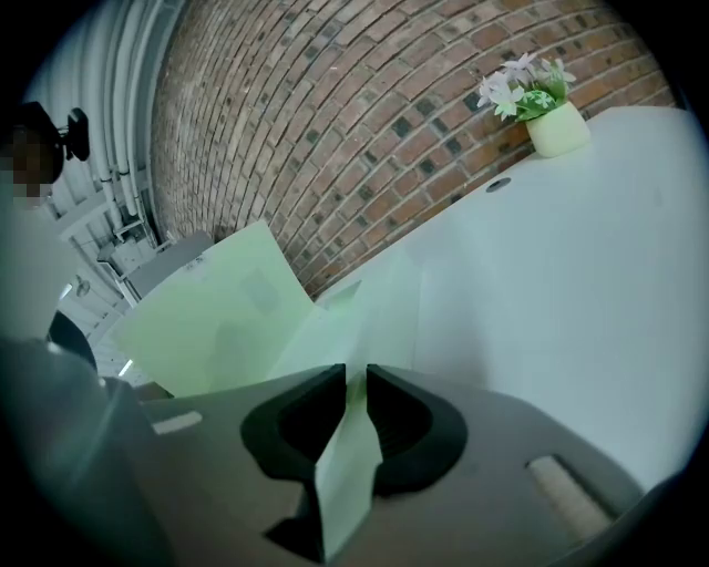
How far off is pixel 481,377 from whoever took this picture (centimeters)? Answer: approx. 9.4 cm
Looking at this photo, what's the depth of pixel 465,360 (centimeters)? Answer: approx. 11.3 cm
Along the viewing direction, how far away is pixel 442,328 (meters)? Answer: approx. 0.155 m
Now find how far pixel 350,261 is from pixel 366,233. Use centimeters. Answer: approx. 13.9 cm
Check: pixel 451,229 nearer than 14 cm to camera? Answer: no
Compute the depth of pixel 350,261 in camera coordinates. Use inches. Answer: approx. 25.0 in
